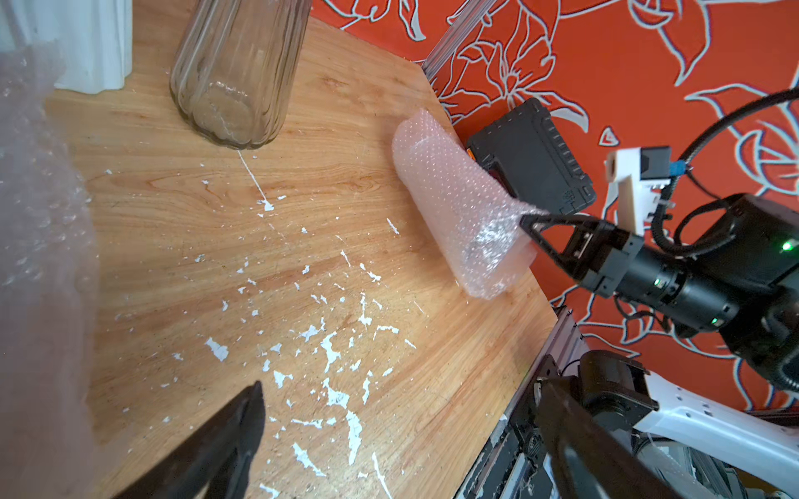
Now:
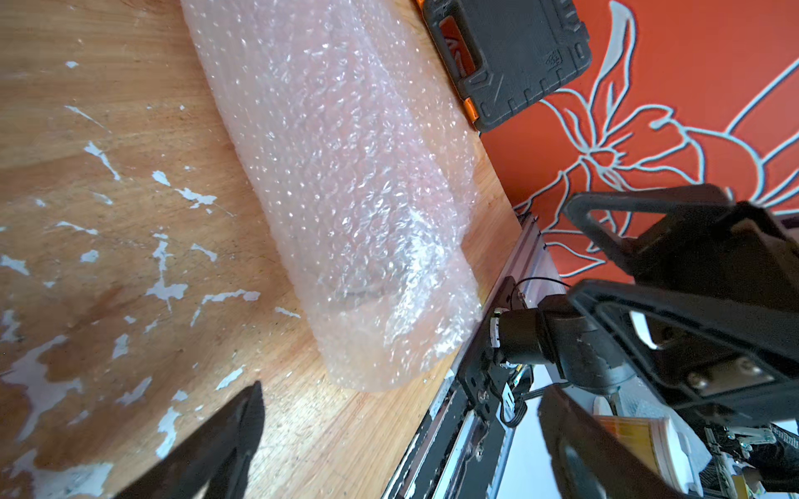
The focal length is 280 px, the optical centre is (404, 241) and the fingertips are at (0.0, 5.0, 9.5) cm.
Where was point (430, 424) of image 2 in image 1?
[491, 449]
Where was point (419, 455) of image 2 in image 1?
[484, 470]
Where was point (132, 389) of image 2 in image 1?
[354, 363]
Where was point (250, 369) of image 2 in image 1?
[395, 370]
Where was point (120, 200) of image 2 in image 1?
[350, 275]
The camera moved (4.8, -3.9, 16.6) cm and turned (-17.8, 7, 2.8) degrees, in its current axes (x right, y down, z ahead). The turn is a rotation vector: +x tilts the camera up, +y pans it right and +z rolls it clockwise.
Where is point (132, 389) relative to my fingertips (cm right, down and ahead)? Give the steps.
In image 1: (354, 363)
Lens distortion: small
With the camera's turn undone = (354, 363) rotated by (17.8, -7, -2.8) degrees = (327, 274)
Parallax in x = 327 - 132 = 195 px
Pixels from centre = 327 - 404 = -77 px
Depth = (focal length * move right - pixels from centre * move ahead) / parallax = (280 * 4.8 - (-77) * 16.6) / 195 = (1344 - (-1278.2)) / 195 = 2622.2 / 195 = 13.4 cm
Right of the camera: about -13.1 cm
Down from the camera: about 6.7 cm
From the fingertips = (right, down, depth) - fingertips = (-13.1, 6.7, 13.4) - (0.0, 5.0, 9.5) = (-13.1, 1.7, 3.9) cm
Between the fingers? no
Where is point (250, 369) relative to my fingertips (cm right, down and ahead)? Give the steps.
In image 1: (395, 370)
Lens distortion: small
With the camera's turn undone = (395, 370) rotated by (17.8, -7, -2.8) degrees = (366, 277)
Parallax in x = 366 - 250 = 116 px
Pixels from centre = 366 - 404 = -38 px
Depth = (focal length * move right - pixels from centre * move ahead) / parallax = (280 * 4.8 - (-38) * 16.6) / 116 = (1344 - (-630.8)) / 116 = 1974.8 / 116 = 17.0 cm
Right of the camera: about -9.4 cm
Down from the camera: about 7.3 cm
From the fingertips = (right, down, depth) - fingertips = (-9.4, 7.3, 17.0) - (0.0, 5.0, 9.5) = (-9.4, 2.3, 7.5) cm
Between the fingers? no
